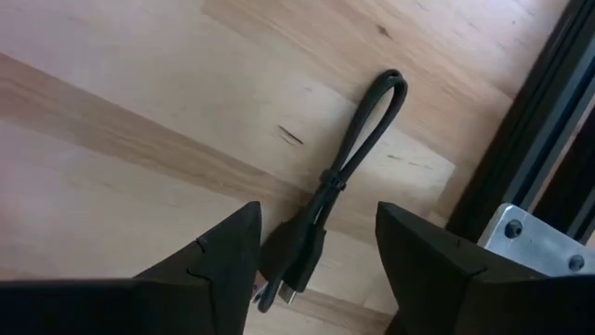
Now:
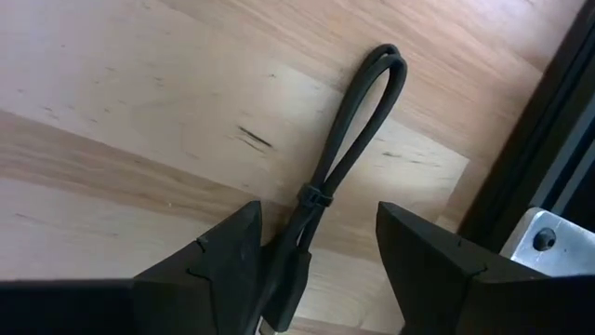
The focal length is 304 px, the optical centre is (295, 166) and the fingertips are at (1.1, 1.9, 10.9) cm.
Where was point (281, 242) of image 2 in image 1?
[300, 221]
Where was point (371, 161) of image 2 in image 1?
[377, 161]
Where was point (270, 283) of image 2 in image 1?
[290, 253]
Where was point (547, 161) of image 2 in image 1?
[516, 166]
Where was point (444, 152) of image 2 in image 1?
[436, 157]
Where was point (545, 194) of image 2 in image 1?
[515, 191]
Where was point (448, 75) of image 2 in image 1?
[440, 97]
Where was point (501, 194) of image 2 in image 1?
[481, 193]
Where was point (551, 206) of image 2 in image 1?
[520, 201]
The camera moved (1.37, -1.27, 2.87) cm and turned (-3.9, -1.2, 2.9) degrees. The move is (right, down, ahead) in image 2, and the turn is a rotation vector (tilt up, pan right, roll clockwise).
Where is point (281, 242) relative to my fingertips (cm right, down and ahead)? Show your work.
Match in image 1: (300, 221)
Lens distortion: small
Corrected for the turn = (300, 221) rotated by (3.9, 1.2, -2.9) degrees = (309, 199)
Parallax in y = 199 − 242 = -43 px
Pixels from centre = 199 − 166 = 33 px
Depth = (focal length × move down − pixels from centre × move ahead) / parallax = (304 × (-1.27) − 33 × 2.87) / (-43) = (-386.08 − 94.71) / (-43) = -480.79 / (-43) = 11.2 cm
Right of the camera = (x − centre x) × depth / focal length = (281 − 295) × 11.2 / 304 = -0.5 cm
Down from the camera = (y − centre y) × depth / focal length = (242 − 166) × 11.2 / 304 = 2.8 cm
From the fingertips = (right, down, depth) − fingertips = (-0.5, 2.8, 11.2) − (1.1, 1.9, 10.9) = (-1.6, 0.9, 0.3) cm
Between the fingers? maybe
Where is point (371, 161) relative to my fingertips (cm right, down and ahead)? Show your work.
Match in image 1: (377, 161)
Lens distortion: small
Corrected for the turn = (377, 161) rotated by (3.9, 1.2, -2.9) degrees = (383, 136)
Parallax in y = 136 − 161 = -25 px
Pixels from centre = 136 − 166 = -30 px
Depth = (focal length × move down − pixels from centre × move ahead) / parallax = (304 × (-1.27) − (-30) × 2.87) / (-25) = (-386.08 − (-86.1)) / (-25) = -299.98 / (-25) = 12.0 cm
Right of the camera = (x − centre x) × depth / focal length = (371 − 295) × 12.0 / 304 = 3.0 cm
Down from the camera = (y − centre y) × depth / focal length = (161 − 166) × 12.0 / 304 = -0.2 cm
From the fingertips = (right, down, depth) − fingertips = (3.0, -0.2, 12.0) − (1.1, 1.9, 10.9) = (1.9, -2.1, 1.1) cm
Between the fingers? no
